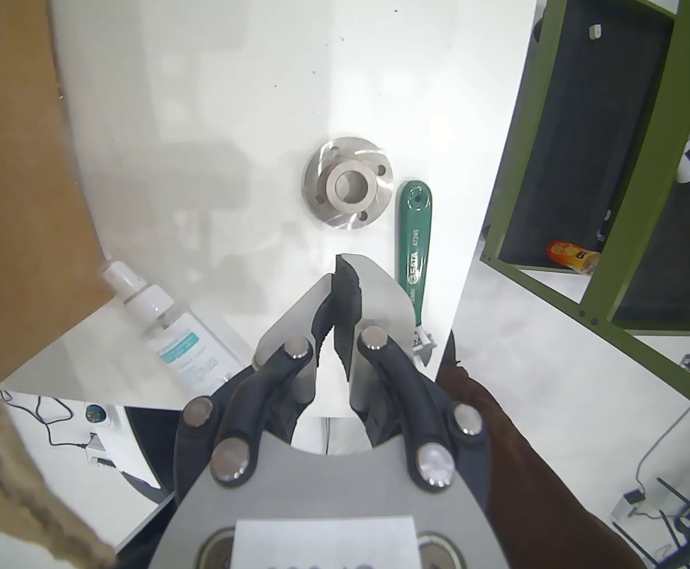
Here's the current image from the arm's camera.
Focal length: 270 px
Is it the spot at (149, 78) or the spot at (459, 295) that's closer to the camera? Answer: the spot at (149, 78)
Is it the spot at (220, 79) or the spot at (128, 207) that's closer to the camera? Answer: the spot at (220, 79)
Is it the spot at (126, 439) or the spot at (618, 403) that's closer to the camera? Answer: the spot at (126, 439)
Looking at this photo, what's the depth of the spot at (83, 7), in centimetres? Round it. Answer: 12 cm
